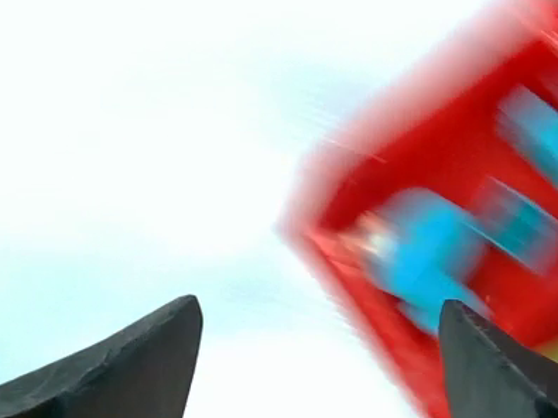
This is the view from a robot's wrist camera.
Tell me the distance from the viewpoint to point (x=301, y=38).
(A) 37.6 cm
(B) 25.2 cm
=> (A)
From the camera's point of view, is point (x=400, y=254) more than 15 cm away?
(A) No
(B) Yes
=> (B)
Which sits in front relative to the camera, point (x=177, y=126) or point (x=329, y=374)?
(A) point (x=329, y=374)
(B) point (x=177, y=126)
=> (A)
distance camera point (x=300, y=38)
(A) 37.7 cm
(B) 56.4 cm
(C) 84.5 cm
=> (A)
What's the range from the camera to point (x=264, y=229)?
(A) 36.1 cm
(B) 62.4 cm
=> (A)
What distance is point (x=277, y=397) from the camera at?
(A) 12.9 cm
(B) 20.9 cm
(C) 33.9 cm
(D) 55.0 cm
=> (C)
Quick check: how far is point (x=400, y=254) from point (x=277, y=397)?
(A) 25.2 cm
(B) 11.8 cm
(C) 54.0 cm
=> (B)
